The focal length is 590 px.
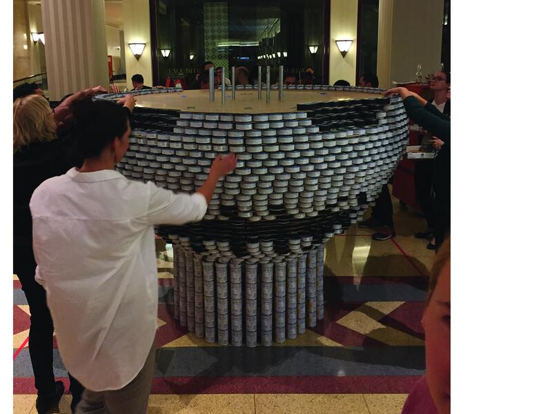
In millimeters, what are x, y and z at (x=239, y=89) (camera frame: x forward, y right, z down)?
(2306, -145, -461)

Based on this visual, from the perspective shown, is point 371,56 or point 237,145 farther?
point 371,56

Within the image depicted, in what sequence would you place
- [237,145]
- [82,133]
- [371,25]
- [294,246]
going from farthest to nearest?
[371,25], [294,246], [237,145], [82,133]

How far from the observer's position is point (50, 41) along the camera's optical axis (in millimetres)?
1794

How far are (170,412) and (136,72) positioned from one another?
25.1ft

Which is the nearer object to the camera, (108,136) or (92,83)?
(108,136)

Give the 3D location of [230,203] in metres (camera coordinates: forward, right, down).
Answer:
(1.43, -0.11, -0.01)

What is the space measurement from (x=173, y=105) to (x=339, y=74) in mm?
7993

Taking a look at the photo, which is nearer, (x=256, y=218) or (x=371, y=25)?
(x=256, y=218)

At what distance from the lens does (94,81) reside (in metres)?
2.22

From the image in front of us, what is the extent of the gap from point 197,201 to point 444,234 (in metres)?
0.45

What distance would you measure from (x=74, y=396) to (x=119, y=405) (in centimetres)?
55

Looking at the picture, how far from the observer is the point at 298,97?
6.30 feet

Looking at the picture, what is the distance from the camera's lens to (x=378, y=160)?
5.17ft

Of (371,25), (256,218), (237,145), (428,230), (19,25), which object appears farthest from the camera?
(371,25)

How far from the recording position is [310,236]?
1860 millimetres

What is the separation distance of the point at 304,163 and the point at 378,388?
86 centimetres

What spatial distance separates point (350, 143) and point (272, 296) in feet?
2.87

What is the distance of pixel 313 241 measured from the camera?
1.92 metres

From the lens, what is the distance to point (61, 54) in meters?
1.88

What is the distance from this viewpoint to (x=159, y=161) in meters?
1.29

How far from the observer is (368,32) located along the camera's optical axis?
900cm

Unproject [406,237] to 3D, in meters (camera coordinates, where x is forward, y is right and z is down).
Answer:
(3.71, 0.80, 0.19)
